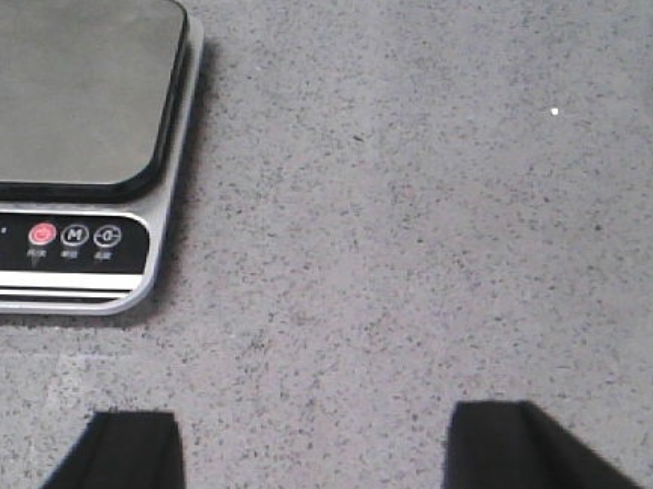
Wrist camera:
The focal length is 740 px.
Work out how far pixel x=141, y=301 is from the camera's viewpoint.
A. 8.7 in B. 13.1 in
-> B
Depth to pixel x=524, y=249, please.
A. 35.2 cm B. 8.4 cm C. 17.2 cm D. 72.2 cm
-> A
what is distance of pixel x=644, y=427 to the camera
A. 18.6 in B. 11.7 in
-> B
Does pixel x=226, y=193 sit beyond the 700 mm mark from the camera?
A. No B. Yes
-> A
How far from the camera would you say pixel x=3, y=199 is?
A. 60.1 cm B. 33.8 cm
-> B
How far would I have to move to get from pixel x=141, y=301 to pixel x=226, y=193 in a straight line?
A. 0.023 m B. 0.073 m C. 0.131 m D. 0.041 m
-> B
